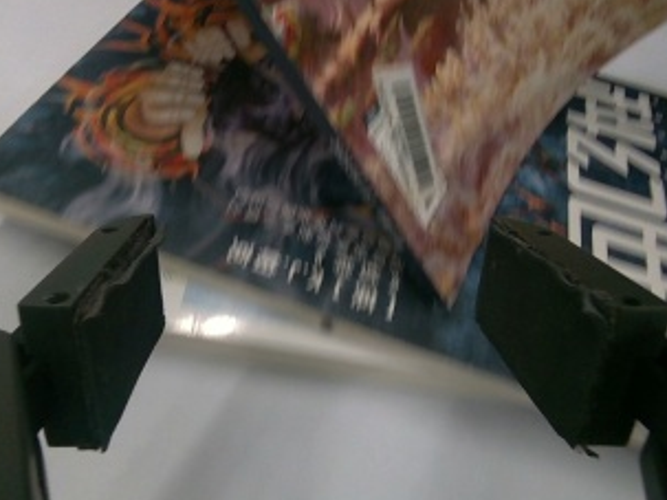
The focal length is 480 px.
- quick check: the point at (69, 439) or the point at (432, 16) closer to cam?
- the point at (69, 439)
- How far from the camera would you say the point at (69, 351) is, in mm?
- 66 millimeters
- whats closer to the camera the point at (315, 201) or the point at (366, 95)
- the point at (366, 95)
